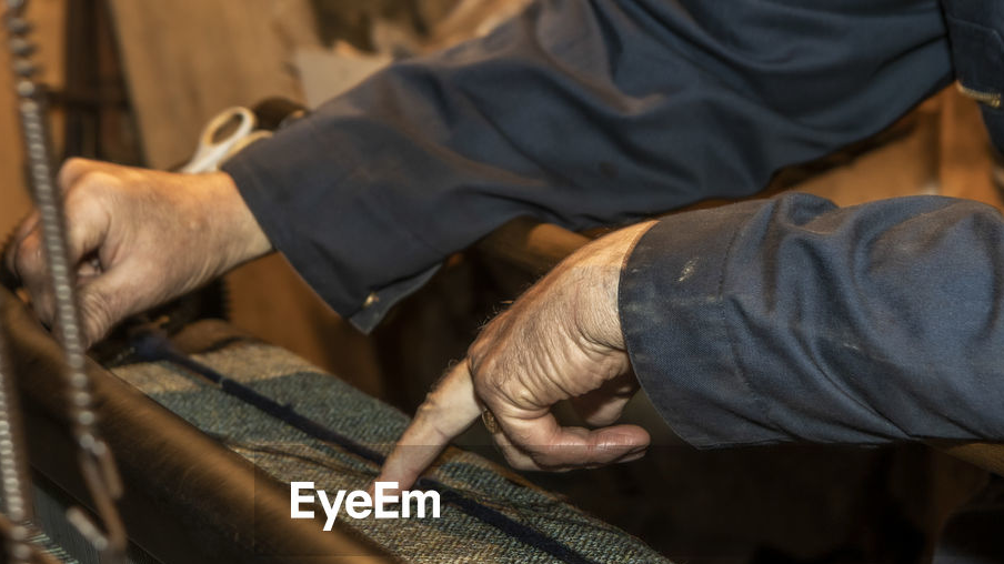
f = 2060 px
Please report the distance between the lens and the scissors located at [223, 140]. About 141.8 centimeters from the camera.
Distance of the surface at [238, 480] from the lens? Maybe 89.8 centimeters.
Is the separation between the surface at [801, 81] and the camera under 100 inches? yep
